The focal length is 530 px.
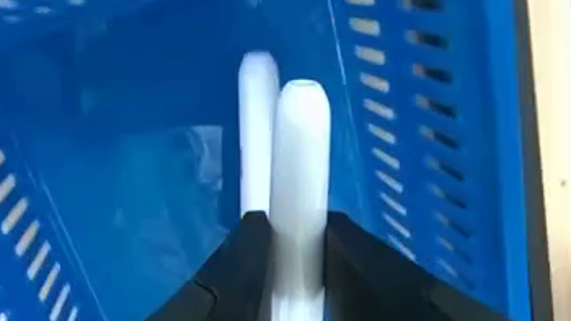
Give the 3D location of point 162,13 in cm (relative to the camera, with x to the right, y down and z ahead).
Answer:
(-3.0, -3.6, 12.6)

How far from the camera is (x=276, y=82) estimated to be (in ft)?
0.443

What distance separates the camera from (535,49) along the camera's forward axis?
0.148 meters

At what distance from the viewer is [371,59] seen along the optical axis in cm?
13.0

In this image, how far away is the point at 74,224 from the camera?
0.470 feet

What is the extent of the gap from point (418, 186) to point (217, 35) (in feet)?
0.203

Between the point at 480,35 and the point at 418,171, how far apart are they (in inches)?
1.82

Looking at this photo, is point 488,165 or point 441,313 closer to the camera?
point 441,313

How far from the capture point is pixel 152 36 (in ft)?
0.420

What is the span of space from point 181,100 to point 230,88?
0.043 ft

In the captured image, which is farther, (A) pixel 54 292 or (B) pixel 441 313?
(A) pixel 54 292

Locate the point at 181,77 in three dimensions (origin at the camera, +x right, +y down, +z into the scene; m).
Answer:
(-0.027, -0.021, 0.133)

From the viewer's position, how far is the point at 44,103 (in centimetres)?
12.8

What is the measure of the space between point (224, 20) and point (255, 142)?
32 mm

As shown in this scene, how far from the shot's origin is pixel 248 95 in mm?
133

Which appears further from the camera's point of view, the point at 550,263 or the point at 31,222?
the point at 550,263

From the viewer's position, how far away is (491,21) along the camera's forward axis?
8.5 cm
